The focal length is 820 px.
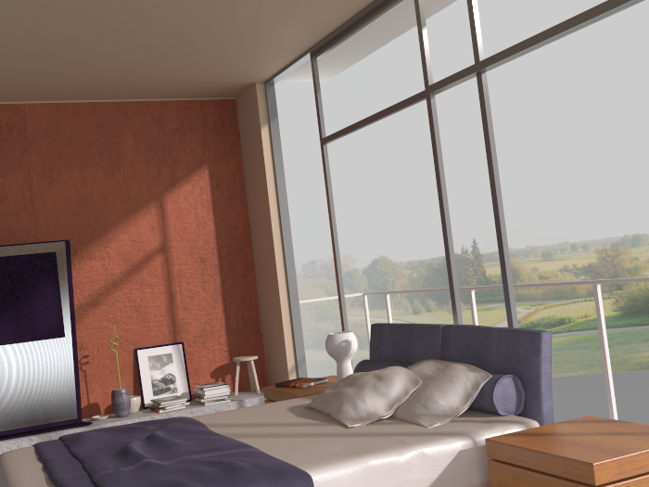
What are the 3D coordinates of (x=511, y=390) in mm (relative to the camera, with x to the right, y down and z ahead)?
(867, 680, 3858)

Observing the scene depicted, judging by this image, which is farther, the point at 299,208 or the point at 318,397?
the point at 299,208

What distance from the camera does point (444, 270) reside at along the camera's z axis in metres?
24.1

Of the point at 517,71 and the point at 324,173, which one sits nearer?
the point at 324,173

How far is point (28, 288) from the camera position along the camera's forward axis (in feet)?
22.4

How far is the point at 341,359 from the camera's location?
18.1 ft

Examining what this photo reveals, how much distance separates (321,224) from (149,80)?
17987 mm

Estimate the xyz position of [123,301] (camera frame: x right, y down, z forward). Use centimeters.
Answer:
(-186, 54, 757)

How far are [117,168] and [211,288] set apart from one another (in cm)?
145

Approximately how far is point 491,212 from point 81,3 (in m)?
19.7

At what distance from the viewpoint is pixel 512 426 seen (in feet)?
11.9

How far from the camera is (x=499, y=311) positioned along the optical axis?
2368cm

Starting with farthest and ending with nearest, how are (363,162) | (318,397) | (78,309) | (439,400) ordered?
(363,162), (78,309), (318,397), (439,400)

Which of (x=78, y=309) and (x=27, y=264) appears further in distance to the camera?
(x=78, y=309)

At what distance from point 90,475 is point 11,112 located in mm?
4737

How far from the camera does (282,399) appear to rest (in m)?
5.50

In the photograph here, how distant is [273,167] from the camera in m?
7.67

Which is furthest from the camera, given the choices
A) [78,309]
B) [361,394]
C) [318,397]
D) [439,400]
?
[78,309]

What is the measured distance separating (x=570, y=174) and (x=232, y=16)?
19.1 metres

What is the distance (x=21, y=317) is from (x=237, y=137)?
2.73 meters

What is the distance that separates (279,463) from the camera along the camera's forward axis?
333cm

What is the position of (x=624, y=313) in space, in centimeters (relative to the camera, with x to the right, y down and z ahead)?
(823, 193, 2285)

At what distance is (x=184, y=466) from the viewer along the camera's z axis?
3372mm
